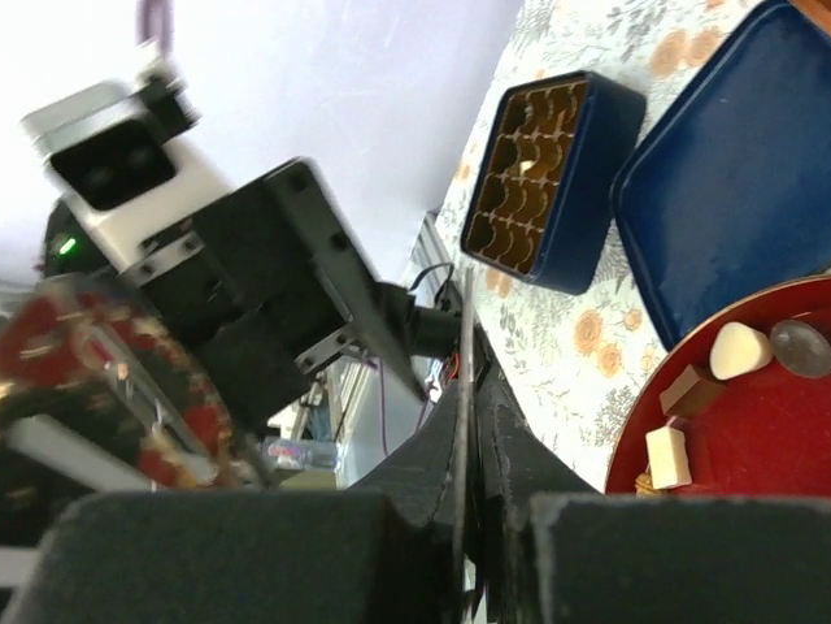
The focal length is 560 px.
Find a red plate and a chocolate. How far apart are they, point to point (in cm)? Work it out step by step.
Red plate: at (830, 436), depth ≈ 27.9 cm
Chocolate: at (806, 351), depth ≈ 28.1 cm
Gap in the image plane ≈ 4.4 cm
Depth gap = 28.1 - 27.9 = 0.2 cm
Total distance = √(gap in the image plane² + depth gap²) = √(4.4² + 0.2²) = 4.4 cm
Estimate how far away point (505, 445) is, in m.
0.092
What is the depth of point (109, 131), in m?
0.217
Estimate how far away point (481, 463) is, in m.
0.088
